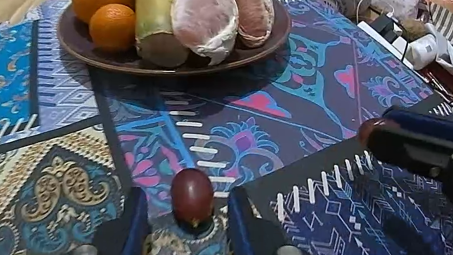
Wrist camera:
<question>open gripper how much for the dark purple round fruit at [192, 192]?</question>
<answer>1.8 centimeters</answer>
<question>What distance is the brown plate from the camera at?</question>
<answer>22.1 centimeters</answer>
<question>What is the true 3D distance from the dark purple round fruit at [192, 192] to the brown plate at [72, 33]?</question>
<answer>16.6 centimeters</answer>
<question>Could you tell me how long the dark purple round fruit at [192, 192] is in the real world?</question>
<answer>2.7 centimeters</answer>
